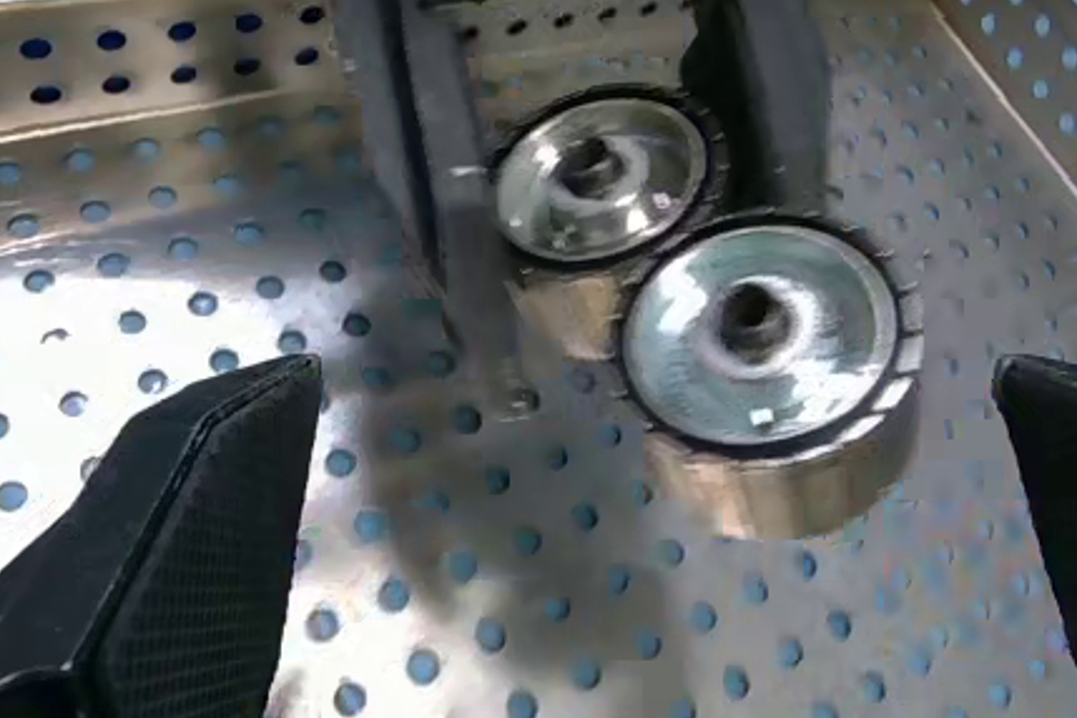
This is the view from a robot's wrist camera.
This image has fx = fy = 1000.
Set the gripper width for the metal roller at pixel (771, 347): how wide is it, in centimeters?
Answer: The real-world width of the metal roller at pixel (771, 347) is close to 3.3 cm.
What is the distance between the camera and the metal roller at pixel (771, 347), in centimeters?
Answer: The metal roller at pixel (771, 347) is at a depth of 11.7 cm.
